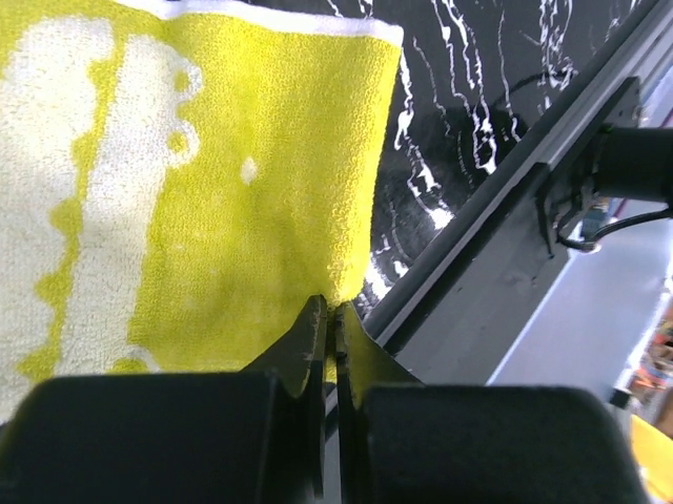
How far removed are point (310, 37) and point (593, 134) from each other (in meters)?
0.322

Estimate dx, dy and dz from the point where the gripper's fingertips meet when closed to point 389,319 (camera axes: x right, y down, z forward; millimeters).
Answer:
(34, 21, 108)

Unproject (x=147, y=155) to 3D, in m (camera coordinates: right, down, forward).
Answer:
(-0.061, -0.032, 0.131)

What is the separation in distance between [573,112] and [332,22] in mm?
296

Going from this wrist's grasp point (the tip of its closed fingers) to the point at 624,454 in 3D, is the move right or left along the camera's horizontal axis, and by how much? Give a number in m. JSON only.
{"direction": "right", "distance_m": 0.023}

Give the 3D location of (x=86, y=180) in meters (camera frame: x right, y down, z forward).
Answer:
(-0.077, -0.023, 0.124)

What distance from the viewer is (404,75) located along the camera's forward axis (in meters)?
0.214

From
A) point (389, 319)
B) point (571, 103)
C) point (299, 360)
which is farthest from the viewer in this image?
point (571, 103)

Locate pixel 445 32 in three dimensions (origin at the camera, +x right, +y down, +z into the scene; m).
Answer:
(0.060, -0.125, 0.226)

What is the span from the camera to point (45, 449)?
0.030 meters

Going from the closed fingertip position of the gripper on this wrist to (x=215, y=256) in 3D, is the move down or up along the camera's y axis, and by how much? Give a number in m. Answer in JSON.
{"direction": "up", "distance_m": 0.019}

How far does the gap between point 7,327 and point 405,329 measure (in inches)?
8.16

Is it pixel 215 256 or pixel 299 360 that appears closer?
pixel 299 360

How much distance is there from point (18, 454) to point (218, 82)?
0.129 m

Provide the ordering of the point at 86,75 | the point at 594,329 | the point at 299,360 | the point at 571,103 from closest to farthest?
the point at 299,360, the point at 86,75, the point at 571,103, the point at 594,329

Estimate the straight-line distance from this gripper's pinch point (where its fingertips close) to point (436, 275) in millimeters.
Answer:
150

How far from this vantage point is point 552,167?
1.119 feet

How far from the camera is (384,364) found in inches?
3.35

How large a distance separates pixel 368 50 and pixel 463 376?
0.264 m

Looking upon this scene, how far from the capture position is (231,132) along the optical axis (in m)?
0.141

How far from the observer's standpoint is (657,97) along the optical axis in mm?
470

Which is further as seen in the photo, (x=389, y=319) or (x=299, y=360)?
(x=389, y=319)

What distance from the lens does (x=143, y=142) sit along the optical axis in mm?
130

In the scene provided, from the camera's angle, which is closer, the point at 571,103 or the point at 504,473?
the point at 504,473

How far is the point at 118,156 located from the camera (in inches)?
5.02

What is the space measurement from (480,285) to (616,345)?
45.0 centimetres

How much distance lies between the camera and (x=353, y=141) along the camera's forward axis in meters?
0.133
